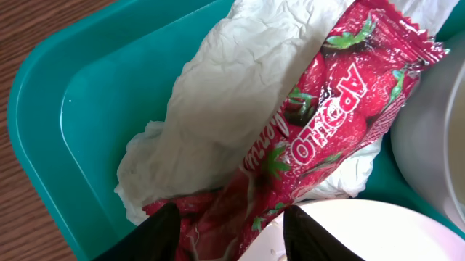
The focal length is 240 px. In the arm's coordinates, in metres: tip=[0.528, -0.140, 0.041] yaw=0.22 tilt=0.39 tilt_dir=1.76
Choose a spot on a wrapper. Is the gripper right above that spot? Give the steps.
Wrapper: pixel (327, 115)
Going straight down, the gripper lands at: (230, 214)
Offset right in the picture ≈ 0.031 m
Offset up in the picture ≈ 0.040 m
Picture right, in the arm's axes = (cos(yaw), sin(yaw)) = (cos(0.22), sin(0.22)) = (0.976, 0.218)
Picture up, in the arm's axes = (-sin(yaw), cos(yaw)) = (-0.218, 0.976)
Move = offset right × picture right + offset up × picture up = 0.031 × (0.976, 0.218) + 0.040 × (-0.218, 0.976) = (0.022, 0.046) m
Target = tip + move = (0.528, -0.140) + (0.022, 0.046) = (0.550, -0.094) m
Length of the move = √(0.022² + 0.046²) = 0.051 m
Lined up (within 0.02 m)? 0.051 ≥ 0.02, so no
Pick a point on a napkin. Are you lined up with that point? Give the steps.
Napkin: pixel (217, 101)
Going straight down, the gripper lands at: (230, 214)
Offset right in the picture ≈ -0.006 m
Offset up in the picture ≈ 0.045 m
Picture right, in the arm's axes = (cos(yaw), sin(yaw)) = (cos(0.22), sin(0.22)) = (0.976, 0.218)
Picture up, in the arm's axes = (-sin(yaw), cos(yaw)) = (-0.218, 0.976)
Move = offset right × picture right + offset up × picture up = -0.006 × (0.976, 0.218) + 0.045 × (-0.218, 0.976) = (-0.016, 0.043) m
Target = tip + move = (0.528, -0.140) + (-0.016, 0.043) = (0.512, -0.097) m
Length of the move = √((-0.016)² + 0.043²) = 0.046 m
Lined up (within 0.02 m)? 0.046 ≥ 0.02, so no
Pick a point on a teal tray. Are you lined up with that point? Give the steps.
Teal tray: pixel (80, 101)
Going straight down, the gripper lands at: (230, 214)
Offset right in the picture ≈ -0.084 m
Offset up in the picture ≈ 0.046 m
Picture right, in the arm's axes = (cos(yaw), sin(yaw)) = (cos(0.22), sin(0.22)) = (0.976, 0.218)
Picture up, in the arm's axes = (-sin(yaw), cos(yaw)) = (-0.218, 0.976)
Move = offset right × picture right + offset up × picture up = -0.084 × (0.976, 0.218) + 0.046 × (-0.218, 0.976) = (-0.092, 0.027) m
Target = tip + move = (0.528, -0.140) + (-0.092, 0.027) = (0.436, -0.113) m
Length of the move = √((-0.092)² + 0.027²) = 0.096 m
Lined up (within 0.02 m)? 0.096 ≥ 0.02, so no
